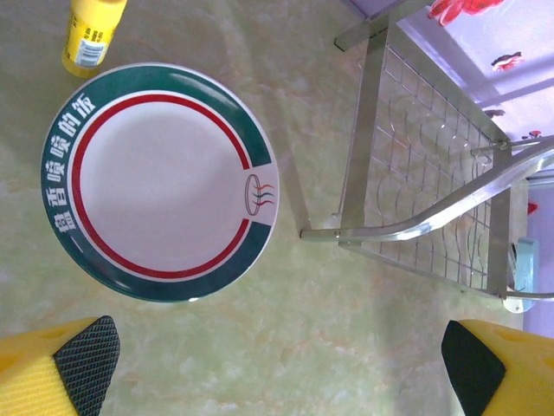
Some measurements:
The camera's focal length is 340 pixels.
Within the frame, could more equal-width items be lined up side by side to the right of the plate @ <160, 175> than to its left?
Yes
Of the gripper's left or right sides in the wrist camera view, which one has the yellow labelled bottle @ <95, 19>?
Left
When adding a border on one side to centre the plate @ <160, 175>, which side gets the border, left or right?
Left
